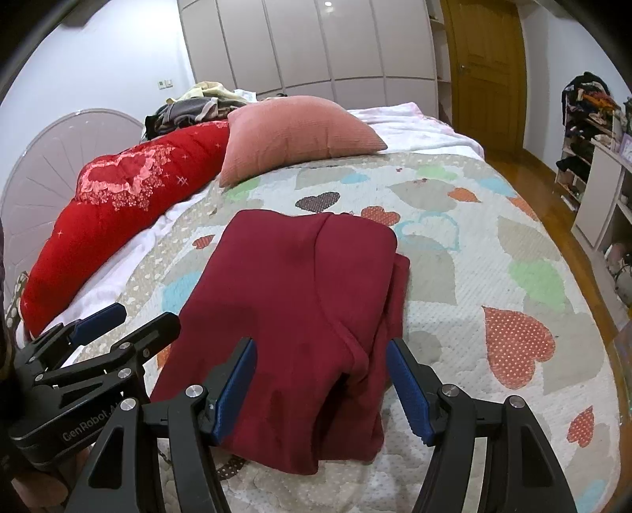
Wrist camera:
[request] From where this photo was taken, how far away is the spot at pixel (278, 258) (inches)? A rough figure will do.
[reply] 9 inches.
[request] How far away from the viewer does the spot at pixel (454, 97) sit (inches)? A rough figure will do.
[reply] 67 inches.
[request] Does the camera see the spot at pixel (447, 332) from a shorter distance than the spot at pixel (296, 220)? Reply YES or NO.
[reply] YES.
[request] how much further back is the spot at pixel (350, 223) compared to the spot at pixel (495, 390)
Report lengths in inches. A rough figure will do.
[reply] 3 inches.
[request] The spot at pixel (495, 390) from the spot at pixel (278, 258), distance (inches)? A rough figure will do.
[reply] 9 inches.
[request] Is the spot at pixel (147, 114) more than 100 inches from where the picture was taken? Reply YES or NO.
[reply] NO.
